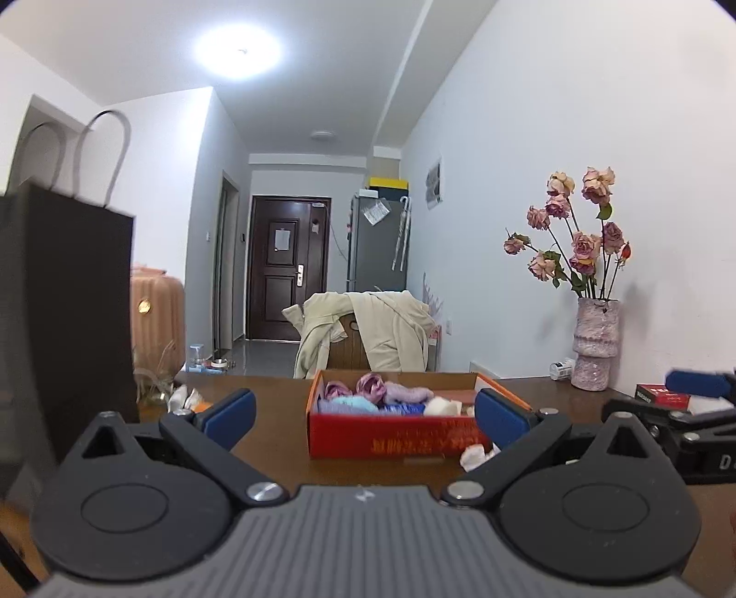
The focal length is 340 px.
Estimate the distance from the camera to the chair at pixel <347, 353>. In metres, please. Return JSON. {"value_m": 1.31}
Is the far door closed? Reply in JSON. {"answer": "yes"}
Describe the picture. A robot gripper faces a table in a white-walled home, with an open box of soft items and a vase of flowers on it.
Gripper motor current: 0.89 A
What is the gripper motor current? The gripper motor current is 0.89 A.
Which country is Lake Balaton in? Lake Balaton is in Hungary.
